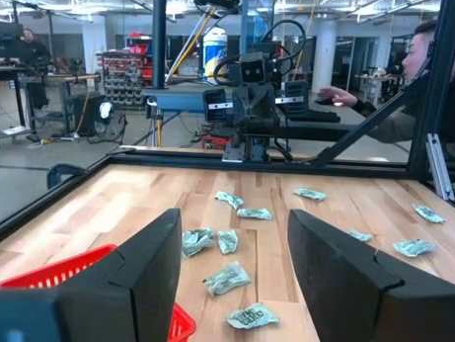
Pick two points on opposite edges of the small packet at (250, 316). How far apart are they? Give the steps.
Actual size ≈ 4.6 cm
Edges: (228, 322), (271, 311)
Apparent size = sqrt((271 - 228)^2 + (322 - 311)^2) = 44 px
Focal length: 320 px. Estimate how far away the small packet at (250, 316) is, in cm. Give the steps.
Depth = focal length * actual size / apparent size = 320 * 4.6 / 44 = 33.5 cm
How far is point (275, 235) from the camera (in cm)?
46.8
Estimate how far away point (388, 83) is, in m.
3.580
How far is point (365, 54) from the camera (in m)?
3.704
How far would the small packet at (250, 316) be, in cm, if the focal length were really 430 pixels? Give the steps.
Depth = focal length * actual size / apparent size = 430 * 4.6 / 44 = 45.0 cm
